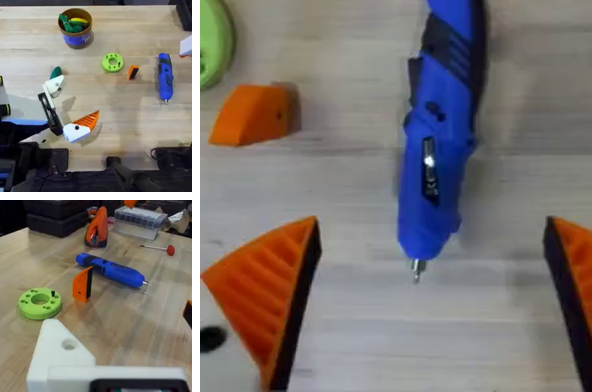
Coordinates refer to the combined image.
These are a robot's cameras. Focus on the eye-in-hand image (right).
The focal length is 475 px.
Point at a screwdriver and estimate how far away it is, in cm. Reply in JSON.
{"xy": [442, 111], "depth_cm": 33.4}
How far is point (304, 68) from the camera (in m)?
0.373
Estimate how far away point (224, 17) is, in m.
0.356
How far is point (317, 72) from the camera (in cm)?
37.3
